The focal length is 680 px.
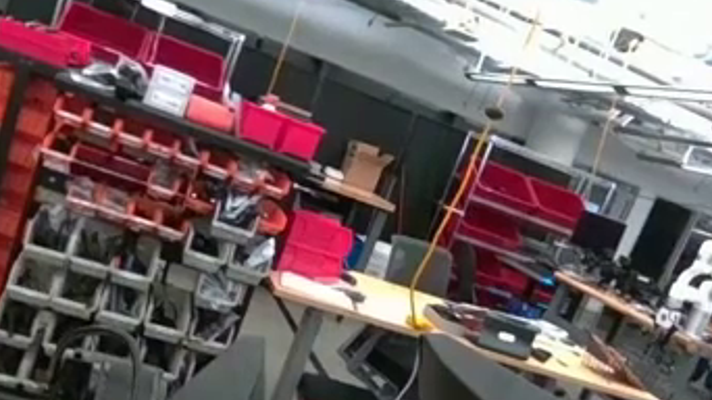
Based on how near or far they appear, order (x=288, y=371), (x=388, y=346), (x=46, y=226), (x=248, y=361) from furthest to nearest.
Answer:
(x=388, y=346), (x=288, y=371), (x=46, y=226), (x=248, y=361)

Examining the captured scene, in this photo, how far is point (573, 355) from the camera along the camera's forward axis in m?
3.090

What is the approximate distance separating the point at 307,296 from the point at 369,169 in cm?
303.9

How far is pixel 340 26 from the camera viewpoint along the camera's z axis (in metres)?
5.381

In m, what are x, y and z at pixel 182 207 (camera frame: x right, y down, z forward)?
(-0.602, 0.025, 2.283)

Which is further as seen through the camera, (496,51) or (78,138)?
(496,51)

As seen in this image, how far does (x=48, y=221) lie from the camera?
7.094 feet

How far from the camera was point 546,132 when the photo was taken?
5713 mm

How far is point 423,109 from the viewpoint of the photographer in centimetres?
546.3

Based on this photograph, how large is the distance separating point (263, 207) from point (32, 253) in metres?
0.791

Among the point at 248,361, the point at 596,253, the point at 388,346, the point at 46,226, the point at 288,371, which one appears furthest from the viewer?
the point at 596,253

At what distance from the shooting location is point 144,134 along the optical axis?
2219 millimetres

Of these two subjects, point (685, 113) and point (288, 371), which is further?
point (685, 113)

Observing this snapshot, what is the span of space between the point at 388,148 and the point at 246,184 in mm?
3207

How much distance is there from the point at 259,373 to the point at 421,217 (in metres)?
5.345

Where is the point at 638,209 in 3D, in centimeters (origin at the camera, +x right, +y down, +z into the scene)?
(217.1, 8.5, 555.9)

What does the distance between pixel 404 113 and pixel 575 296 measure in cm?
187.7

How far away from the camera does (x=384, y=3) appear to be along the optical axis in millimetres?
5393

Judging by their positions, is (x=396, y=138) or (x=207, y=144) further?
(x=396, y=138)

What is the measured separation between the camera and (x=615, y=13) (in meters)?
5.369

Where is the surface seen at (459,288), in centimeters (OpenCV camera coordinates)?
(52.9, 47.0, 362.3)

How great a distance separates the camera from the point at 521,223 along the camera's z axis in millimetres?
5455

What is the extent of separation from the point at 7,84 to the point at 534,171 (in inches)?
166.57
